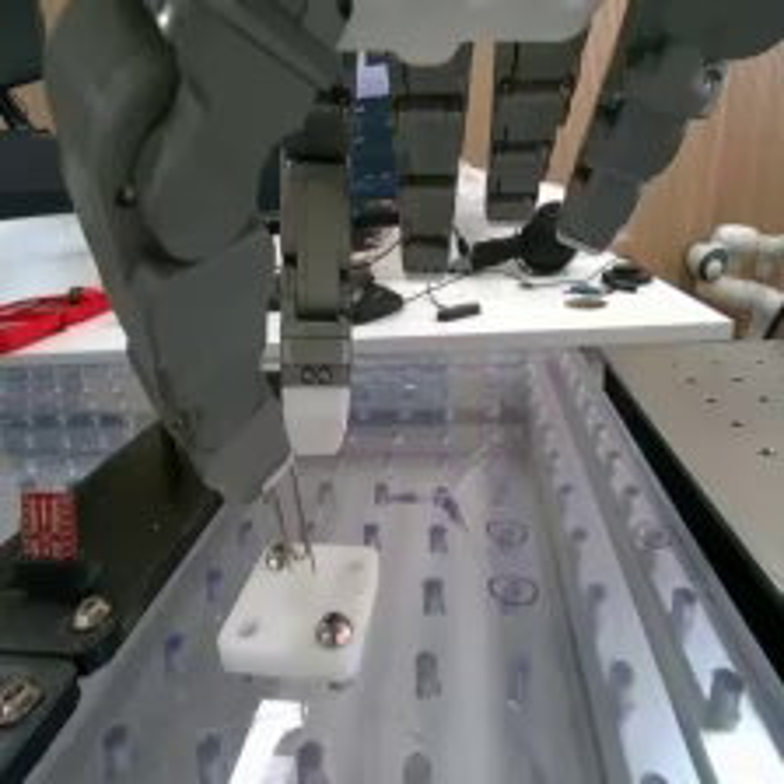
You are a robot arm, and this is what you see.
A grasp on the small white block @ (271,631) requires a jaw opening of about 4 cm.
